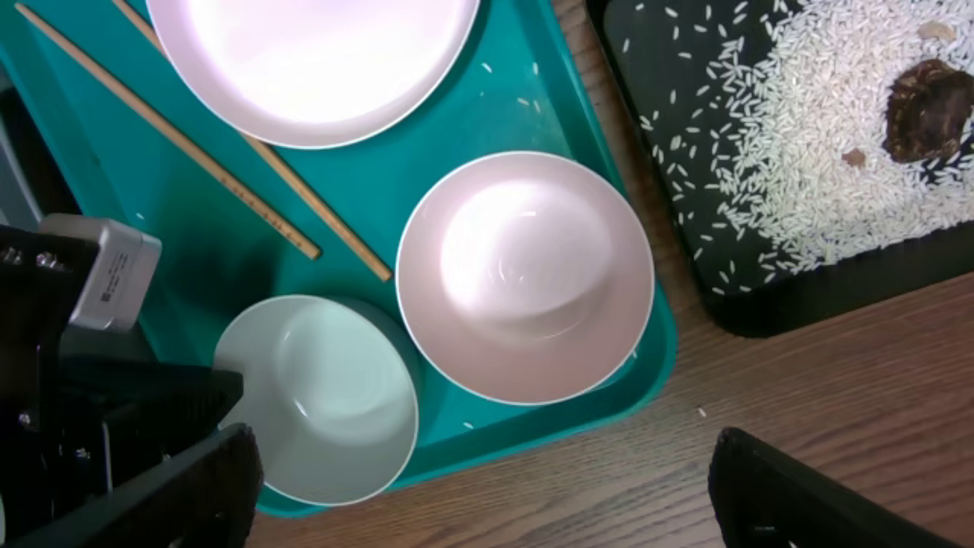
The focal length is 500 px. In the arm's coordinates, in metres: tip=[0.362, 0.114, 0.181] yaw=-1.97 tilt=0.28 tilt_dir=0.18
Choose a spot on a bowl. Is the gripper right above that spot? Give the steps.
Bowl: pixel (525, 283)
Where the gripper would land: (536, 271)
Gap right in the picture ≈ -0.006 m
Gap up in the picture ≈ -0.007 m
Picture right, in the arm's axes = (cos(yaw), sin(yaw)) = (cos(-1.97), sin(-1.97)) = (-0.389, -0.921)
Picture up, in the arm's axes = (-sin(yaw), cos(yaw)) = (0.921, -0.389)
Move = gap right × picture right + gap up × picture up = -0.006 × (-0.389, -0.921) + (-0.007) × (0.921, -0.389) = (-0.004, 0.008) m
Target = tip + move = (0.362, 0.114) + (-0.004, 0.008) = (0.358, 0.122) m
Distance to move = √((-0.004)² + 0.008²) = 0.009 m
Lined up (within 0.02 m)? 0.009 < 0.02, so yes
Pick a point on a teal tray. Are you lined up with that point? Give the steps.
Teal tray: pixel (232, 265)
Where the gripper would land: (536, 271)
Gap right in the picture ≈ -0.191 m
Gap up in the picture ≈ -0.005 m
Picture right, in the arm's axes = (cos(yaw), sin(yaw)) = (cos(-1.97), sin(-1.97)) = (-0.389, -0.921)
Picture up, in the arm's axes = (-sin(yaw), cos(yaw)) = (0.921, -0.389)
Move = gap right × picture right + gap up × picture up = -0.191 × (-0.389, -0.921) + (-0.005) × (0.921, -0.389) = (0.070, 0.178) m
Target = tip + move = (0.362, 0.114) + (0.070, 0.178) = (0.432, 0.292) m
Distance to move = √(0.070² + 0.178²) = 0.191 m
Lined up (within 0.02 m)? 0.191 ≥ 0.02, so no
